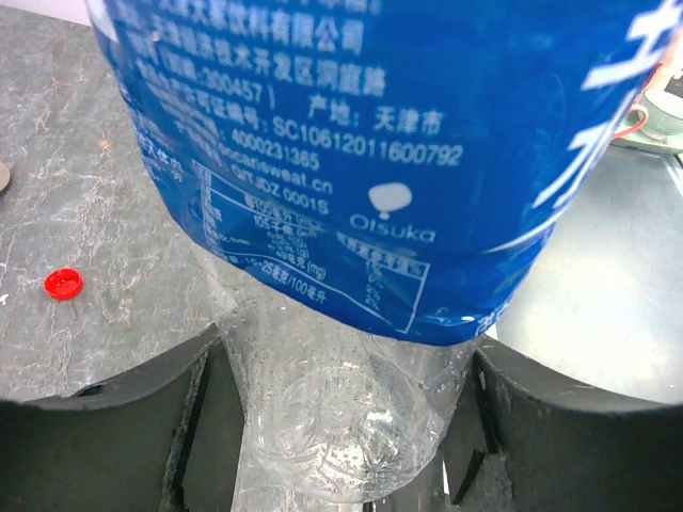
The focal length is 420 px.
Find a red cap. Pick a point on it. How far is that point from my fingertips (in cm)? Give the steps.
Where the fingertips would meet: at (342, 309), depth ≈ 14.9 cm
Red cap: at (62, 283), depth ≈ 39.6 cm
Ahead = object depth - fingertip depth = 39.6 - 14.9 = 24.7 cm
Right of the fingertips ≈ -27.1 cm
Down from the fingertips ≈ 0.6 cm
Total distance = √(ahead² + right² + down²) = √(24.7² + (-27.1)² + 0.6²) = 36.7 cm
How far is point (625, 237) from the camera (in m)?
0.60
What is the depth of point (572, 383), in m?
0.08
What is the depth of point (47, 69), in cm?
59.1
